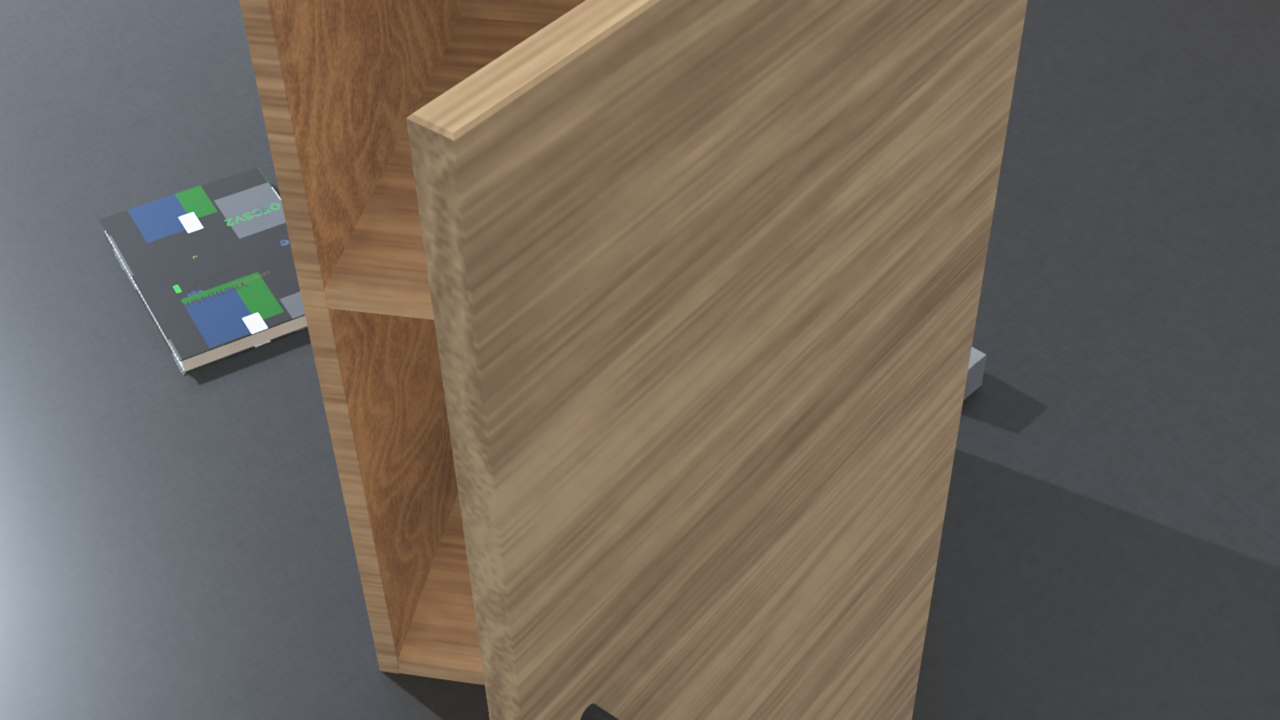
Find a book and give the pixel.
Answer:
[212,268]

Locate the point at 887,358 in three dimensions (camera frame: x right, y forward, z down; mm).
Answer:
(92, 602, -1)

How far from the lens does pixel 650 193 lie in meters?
0.414

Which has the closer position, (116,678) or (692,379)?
(692,379)

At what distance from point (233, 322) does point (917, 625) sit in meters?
0.565

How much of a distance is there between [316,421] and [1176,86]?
76.6 cm

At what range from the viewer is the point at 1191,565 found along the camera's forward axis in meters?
0.975

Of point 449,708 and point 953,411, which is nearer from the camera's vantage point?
point 953,411

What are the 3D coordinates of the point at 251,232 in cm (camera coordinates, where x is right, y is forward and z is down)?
(-28.9, 121.0, -9.5)

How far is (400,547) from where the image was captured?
0.901m

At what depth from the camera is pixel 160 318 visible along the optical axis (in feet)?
3.739

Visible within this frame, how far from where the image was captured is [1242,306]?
114.8 centimetres

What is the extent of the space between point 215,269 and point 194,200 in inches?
3.53

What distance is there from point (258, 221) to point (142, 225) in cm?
8.7

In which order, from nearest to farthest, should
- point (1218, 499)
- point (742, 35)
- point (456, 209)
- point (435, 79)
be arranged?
point (456, 209)
point (742, 35)
point (435, 79)
point (1218, 499)

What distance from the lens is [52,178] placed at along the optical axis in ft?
4.226

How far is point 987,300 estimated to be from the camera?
1.158 m

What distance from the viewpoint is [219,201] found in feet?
4.065
